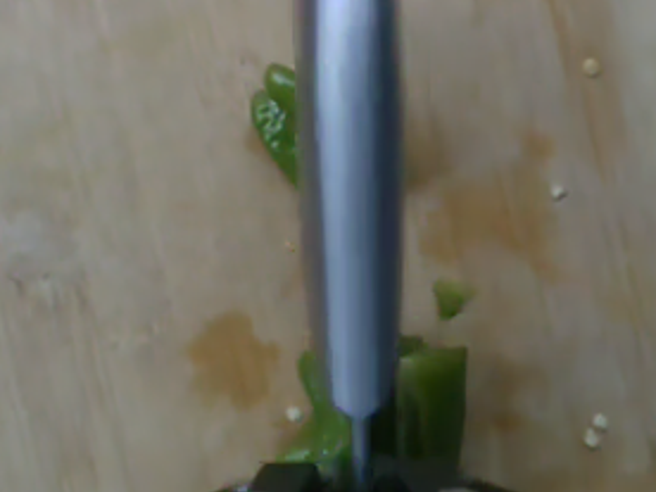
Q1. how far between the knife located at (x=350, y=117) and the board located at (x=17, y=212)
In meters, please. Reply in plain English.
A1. The distance from the knife located at (x=350, y=117) to the board located at (x=17, y=212) is 0.172m.

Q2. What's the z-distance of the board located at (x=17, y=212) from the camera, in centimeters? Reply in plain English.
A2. The board located at (x=17, y=212) sits 29.3cm from the camera.

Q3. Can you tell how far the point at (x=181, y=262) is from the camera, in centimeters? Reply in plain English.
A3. The depth of the point at (x=181, y=262) is 29.4cm.

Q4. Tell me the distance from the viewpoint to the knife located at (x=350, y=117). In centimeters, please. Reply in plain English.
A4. The range from the camera to the knife located at (x=350, y=117) is 14.5cm.

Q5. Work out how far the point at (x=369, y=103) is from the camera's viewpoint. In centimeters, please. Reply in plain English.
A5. From the viewpoint of this photo, the point at (x=369, y=103) is 14.5cm away.

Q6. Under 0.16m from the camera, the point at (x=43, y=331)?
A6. No.

